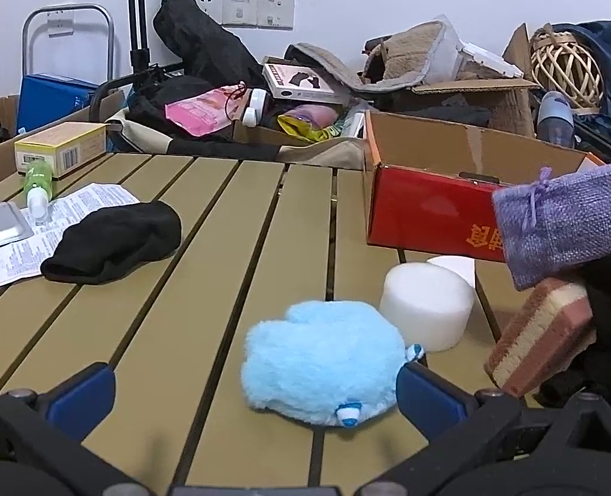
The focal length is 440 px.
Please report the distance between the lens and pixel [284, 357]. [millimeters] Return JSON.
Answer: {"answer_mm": 203}
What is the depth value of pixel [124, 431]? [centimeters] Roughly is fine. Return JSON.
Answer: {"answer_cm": 19}
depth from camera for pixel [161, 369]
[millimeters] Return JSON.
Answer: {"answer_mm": 232}
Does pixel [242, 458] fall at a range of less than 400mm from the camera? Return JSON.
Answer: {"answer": true}
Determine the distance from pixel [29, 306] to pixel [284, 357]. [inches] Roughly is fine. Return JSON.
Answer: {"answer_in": 8}
